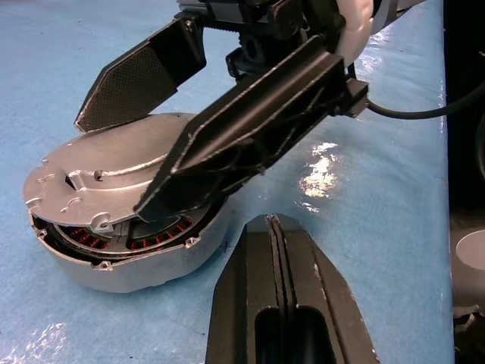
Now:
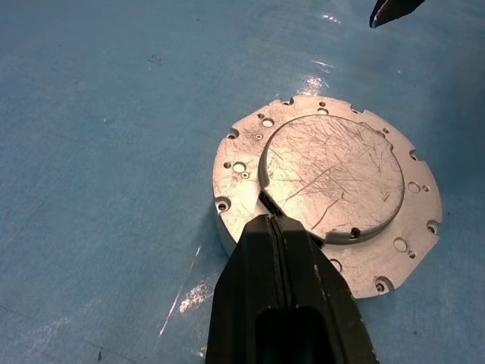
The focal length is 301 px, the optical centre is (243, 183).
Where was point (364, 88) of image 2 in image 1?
hidden
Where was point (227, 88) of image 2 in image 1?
hidden
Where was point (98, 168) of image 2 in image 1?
out of view
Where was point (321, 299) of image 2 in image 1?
on the gripper
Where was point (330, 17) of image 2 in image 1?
hidden
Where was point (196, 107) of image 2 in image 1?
hidden
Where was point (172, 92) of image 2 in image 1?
hidden
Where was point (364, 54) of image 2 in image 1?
hidden
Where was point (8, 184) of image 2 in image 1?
out of view
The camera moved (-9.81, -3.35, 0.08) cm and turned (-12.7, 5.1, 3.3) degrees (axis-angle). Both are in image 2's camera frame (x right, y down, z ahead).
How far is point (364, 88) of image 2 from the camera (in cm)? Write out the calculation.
Same point in image 1: hidden, so can't triangulate
Estimated depth ≈ 22.5 cm
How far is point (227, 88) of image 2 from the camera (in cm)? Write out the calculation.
Same point in image 1: hidden, so can't triangulate
Estimated depth ≈ 21.1 cm
